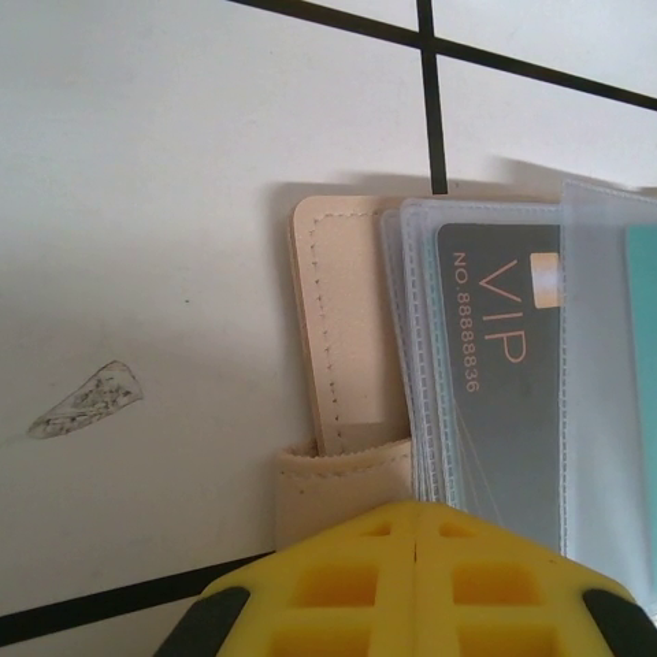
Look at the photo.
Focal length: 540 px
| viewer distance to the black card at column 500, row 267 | 4 inches |
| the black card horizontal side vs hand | Right |
